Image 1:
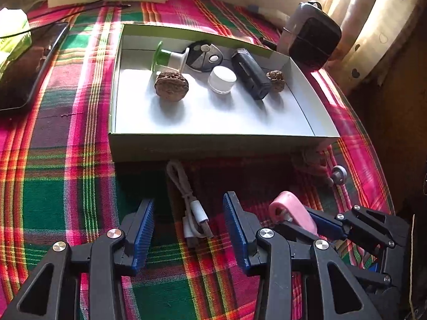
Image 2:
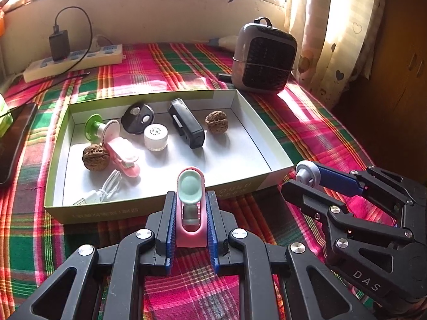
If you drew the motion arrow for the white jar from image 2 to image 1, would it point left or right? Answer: right
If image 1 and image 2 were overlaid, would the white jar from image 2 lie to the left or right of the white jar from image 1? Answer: left
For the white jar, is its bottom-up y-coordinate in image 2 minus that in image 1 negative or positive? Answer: negative
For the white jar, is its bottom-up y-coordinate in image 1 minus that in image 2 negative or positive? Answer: positive
